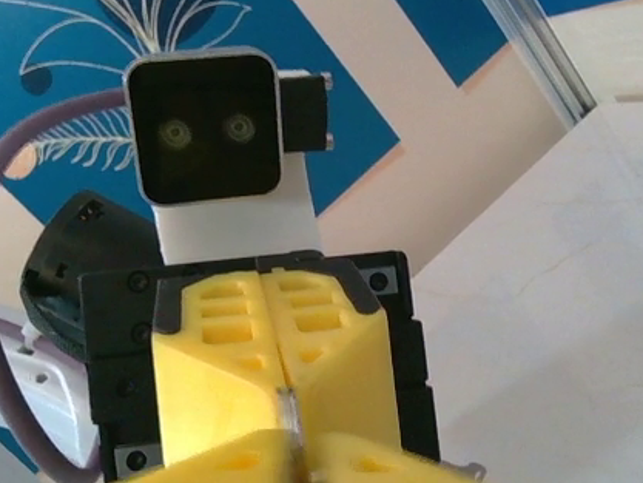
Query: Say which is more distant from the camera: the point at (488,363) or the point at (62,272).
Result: point at (488,363)
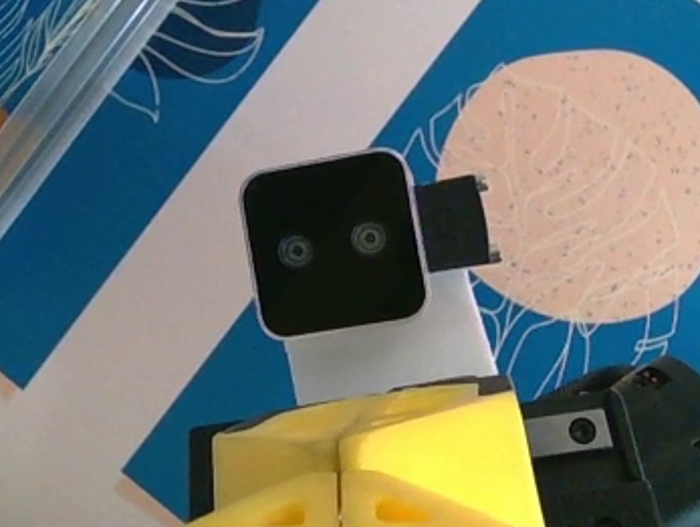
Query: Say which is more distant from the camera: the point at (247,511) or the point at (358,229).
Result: point at (358,229)
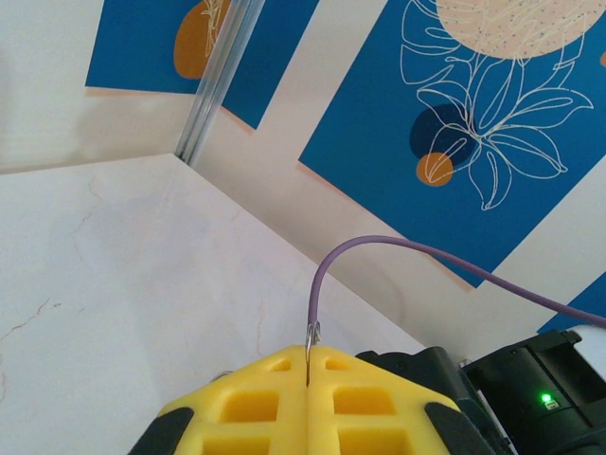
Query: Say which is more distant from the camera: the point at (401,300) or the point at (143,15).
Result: point at (401,300)
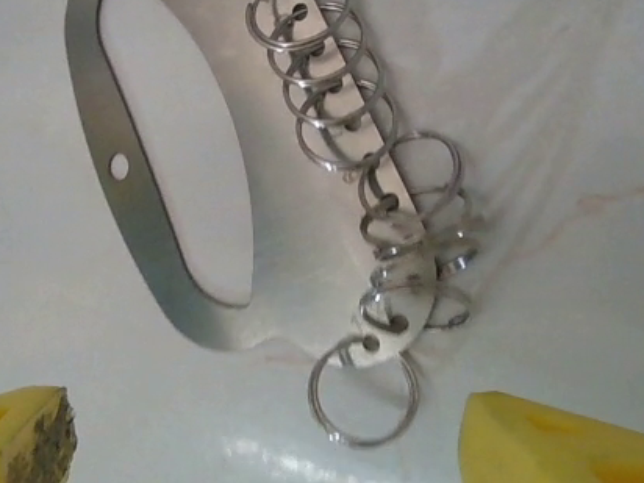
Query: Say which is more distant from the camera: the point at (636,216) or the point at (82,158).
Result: point at (82,158)
